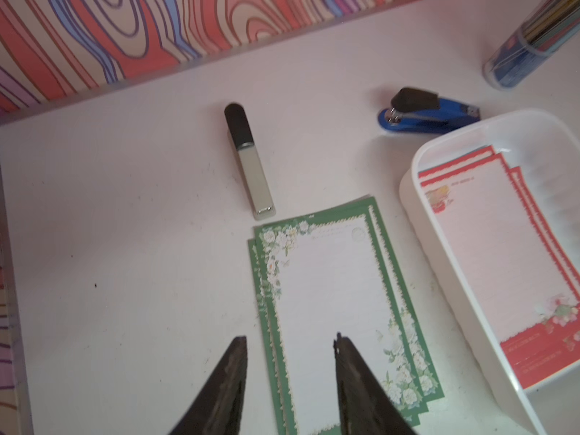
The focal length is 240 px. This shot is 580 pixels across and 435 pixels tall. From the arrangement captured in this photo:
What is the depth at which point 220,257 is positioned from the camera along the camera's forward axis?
1.094 feet

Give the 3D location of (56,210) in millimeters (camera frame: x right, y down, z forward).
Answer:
(-327, -9, 338)

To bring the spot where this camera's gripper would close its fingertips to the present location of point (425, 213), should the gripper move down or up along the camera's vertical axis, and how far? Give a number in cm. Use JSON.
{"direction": "up", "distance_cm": 5.4}

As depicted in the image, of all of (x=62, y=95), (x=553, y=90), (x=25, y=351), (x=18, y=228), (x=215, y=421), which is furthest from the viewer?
(x=553, y=90)

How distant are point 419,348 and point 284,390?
0.178 meters

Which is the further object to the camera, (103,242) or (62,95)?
(62,95)

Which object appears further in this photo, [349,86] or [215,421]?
[349,86]

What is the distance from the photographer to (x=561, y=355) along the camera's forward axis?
319mm

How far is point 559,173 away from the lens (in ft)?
1.178

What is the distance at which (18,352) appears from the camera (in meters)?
0.305

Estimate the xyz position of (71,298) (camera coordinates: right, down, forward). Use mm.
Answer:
(-279, 96, 311)

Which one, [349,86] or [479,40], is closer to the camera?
[349,86]

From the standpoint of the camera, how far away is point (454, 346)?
318mm

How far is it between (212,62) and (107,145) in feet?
0.708

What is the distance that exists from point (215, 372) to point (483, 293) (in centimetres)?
39.4

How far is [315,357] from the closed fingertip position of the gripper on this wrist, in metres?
0.242

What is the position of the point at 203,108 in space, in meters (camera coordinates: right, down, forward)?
(-0.142, -0.167, 0.394)

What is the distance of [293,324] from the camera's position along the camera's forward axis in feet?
1.034

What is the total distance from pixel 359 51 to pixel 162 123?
0.367m

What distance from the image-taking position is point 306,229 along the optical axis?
0.349 metres

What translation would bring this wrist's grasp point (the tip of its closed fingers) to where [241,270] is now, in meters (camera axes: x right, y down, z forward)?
(-0.065, 0.019, 0.235)

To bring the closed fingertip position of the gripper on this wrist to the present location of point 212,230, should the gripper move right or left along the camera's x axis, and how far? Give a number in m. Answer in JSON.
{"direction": "left", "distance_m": 0.109}

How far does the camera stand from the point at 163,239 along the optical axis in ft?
1.102

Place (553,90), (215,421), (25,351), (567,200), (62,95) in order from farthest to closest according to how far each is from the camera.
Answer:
(553,90), (62,95), (567,200), (25,351), (215,421)

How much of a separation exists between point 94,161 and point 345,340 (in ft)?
1.409

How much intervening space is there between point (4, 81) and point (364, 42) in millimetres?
579

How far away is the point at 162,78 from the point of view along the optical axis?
404 mm
